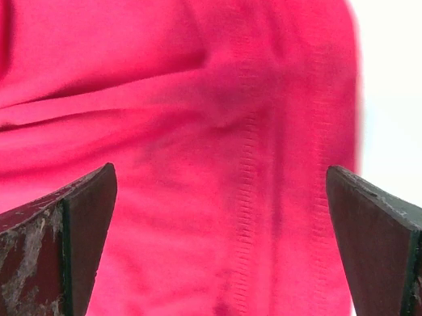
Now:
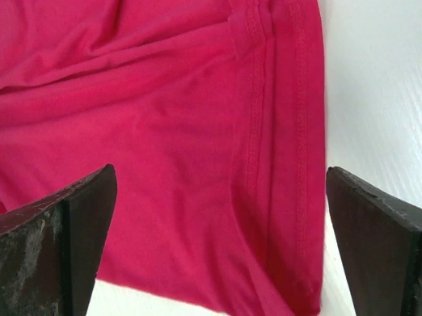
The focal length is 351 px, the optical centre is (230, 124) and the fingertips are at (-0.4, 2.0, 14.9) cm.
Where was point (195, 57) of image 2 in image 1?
[149, 119]
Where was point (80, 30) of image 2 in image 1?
out of view
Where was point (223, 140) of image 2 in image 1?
[200, 237]
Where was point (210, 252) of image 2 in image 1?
out of view
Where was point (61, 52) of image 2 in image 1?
out of view
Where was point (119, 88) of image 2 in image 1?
[26, 156]
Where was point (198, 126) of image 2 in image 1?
[160, 219]
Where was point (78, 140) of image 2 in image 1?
out of view
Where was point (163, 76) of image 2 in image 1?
[98, 142]
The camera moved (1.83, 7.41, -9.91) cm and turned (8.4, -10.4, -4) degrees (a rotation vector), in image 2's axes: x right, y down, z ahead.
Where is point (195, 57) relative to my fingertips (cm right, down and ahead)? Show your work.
Match in image 1: (149, 119)
Lens distortion: small
Without the rotation = (149, 119) rotated by (-8.4, 10.4, 4) degrees = (213, 167)
Shift in y = 167 - 57 = 110 px
Pixels from centre = 167 - 124 = 43 px
Depth = (focal length · move down - pixels from centre · move ahead) / shift = (351 · 7.41 - 43 · (-9.91)) / 110 = (2600.91 - (-426.13)) / 110 = 3027.04 / 110 = 27.5 cm
Right of the camera = (x - centre x) · depth / focal length = (195 - 230) · 27.5 / 351 = -2.7 cm
Down from the camera = (y - centre y) · depth / focal length = (57 - 124) · 27.5 / 351 = -5.2 cm
From the fingertips = (right, down, depth) - fingertips = (-2.7, -5.2, 27.5) - (-0.4, 2.0, 14.9) = (-2.3, -7.2, 12.6) cm
Is that point where the fingertips would close? no
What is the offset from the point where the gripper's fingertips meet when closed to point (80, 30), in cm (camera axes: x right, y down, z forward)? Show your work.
Match in image 1: out of view, so can't triangulate
Estimated depth ≈ 31.3 cm
Right of the camera ≈ -13.5 cm
Down from the camera ≈ -8.5 cm
From the fingertips = (right, down, depth) - fingertips = (-13.5, -8.5, 31.3) - (-0.4, 2.0, 14.9) = (-13.1, -10.5, 16.4) cm
Is that point where the fingertips would close? no
